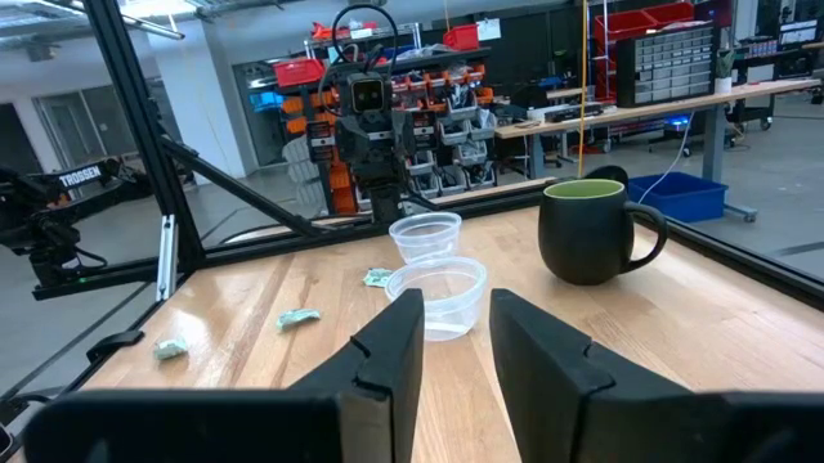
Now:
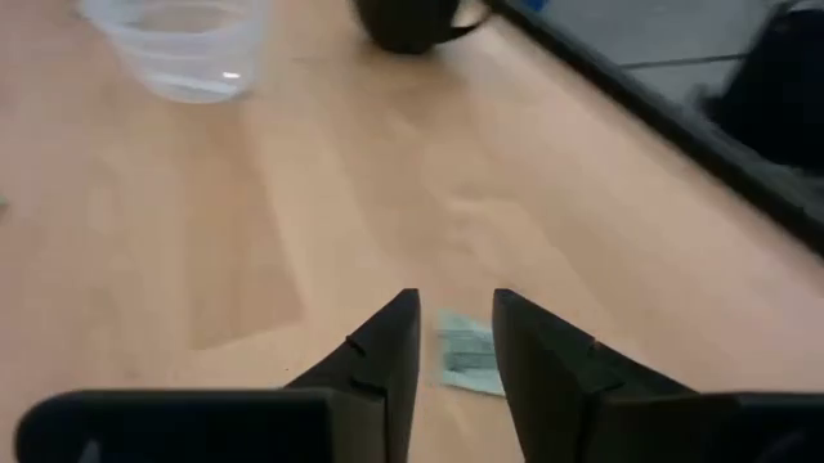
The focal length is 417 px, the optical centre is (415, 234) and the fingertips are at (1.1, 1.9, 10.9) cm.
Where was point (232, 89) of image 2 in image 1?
[466, 329]
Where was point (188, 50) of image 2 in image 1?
[444, 308]
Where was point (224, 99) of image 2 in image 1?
[460, 336]
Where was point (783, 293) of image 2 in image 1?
out of view
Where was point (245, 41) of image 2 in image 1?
[477, 297]
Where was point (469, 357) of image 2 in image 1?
out of view
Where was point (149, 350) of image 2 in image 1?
out of view
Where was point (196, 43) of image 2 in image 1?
[449, 303]
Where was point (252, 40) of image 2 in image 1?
[481, 296]
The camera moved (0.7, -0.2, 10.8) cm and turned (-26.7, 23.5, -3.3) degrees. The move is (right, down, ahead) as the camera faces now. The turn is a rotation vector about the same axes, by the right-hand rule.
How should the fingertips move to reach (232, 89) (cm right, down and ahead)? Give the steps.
Match in image 1: (466, 329)
Lens distortion: small
Corrected for the turn = (466, 329) rotated by (26.7, -23.5, 3.3) degrees = (288, 126)
Disparity in x = 288 − 232 = 56 px
Pixels from centre = 288 − 415 = -127 px
Depth = (focal length × move right − pixels from centre × move ahead) / disparity = (417 × 0.7 − (-127) × 10.8) / 56 = (291.9 − (-1371.6)) / 56 = 1663.5 / 56 = 29.7 cm
Right of the camera ≈ -13.1 cm
Down from the camera ≈ -10.4 cm
From the fingertips = (right, down, depth) − fingertips = (-13.1, -10.4, 29.7) − (1.1, 1.9, 10.9) = (-14.2, -12.3, 18.8) cm
Between the fingers? no
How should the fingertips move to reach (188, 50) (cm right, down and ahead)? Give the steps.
Match in image 1: (444, 308)
Lens distortion: small
Corrected for the turn = (444, 308) rotated by (26.7, -23.5, 3.3) degrees = (263, 101)
Disparity in x = 263 − 188 = 75 px
Pixels from centre = 263 − 415 = -152 px
Depth = (focal length × move right − pixels from centre × move ahead) / disparity = (417 × 0.7 − (-152) × 10.8) / 75 = (291.9 − (-1641.6)) / 75 = 1933.5 / 75 = 25.8 cm
Right of the camera ≈ -14.2 cm
Down from the camera ≈ -11.5 cm
From the fingertips = (right, down, depth) − fingertips = (-14.2, -11.5, 25.8) − (1.1, 1.9, 10.9) = (-15.3, -13.4, 14.9) cm
Between the fingers? no
